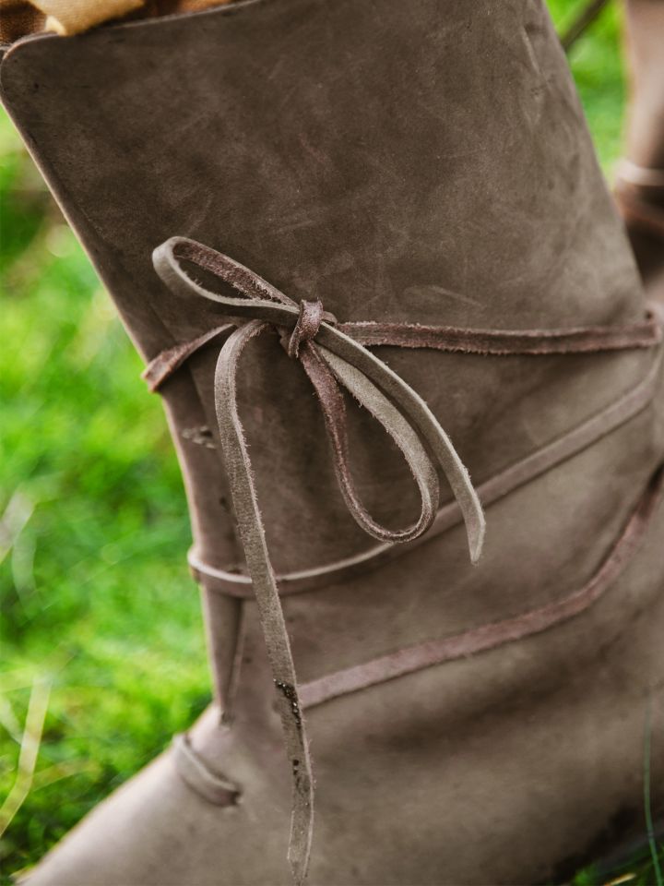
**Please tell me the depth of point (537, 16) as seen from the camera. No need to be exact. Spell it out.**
forty-four centimetres

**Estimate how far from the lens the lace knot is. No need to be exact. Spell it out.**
forty-one centimetres

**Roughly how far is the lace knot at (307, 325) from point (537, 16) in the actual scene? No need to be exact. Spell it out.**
eleven centimetres

